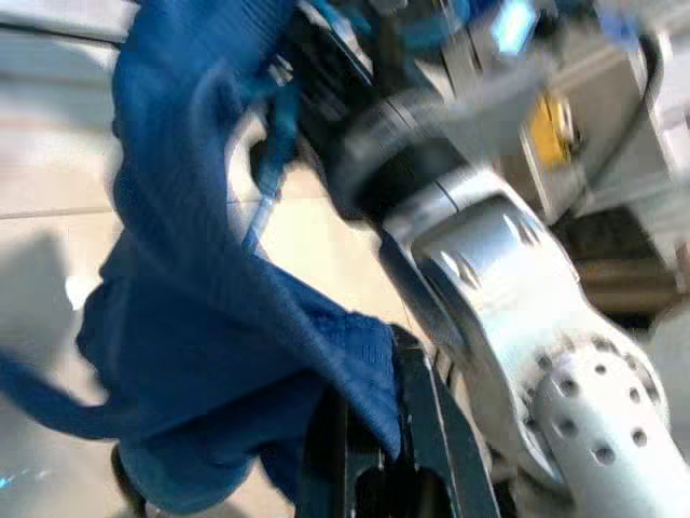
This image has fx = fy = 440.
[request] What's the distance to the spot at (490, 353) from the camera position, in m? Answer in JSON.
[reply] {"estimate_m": 0.152}
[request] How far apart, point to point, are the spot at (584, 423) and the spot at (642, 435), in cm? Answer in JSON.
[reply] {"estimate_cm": 2.0}
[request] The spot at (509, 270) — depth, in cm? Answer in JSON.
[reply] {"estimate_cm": 15.4}
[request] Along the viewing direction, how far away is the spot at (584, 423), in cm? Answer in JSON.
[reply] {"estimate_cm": 14.4}
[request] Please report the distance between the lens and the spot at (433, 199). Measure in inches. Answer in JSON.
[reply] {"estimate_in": 6.4}
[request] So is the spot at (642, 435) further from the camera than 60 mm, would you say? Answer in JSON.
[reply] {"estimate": true}
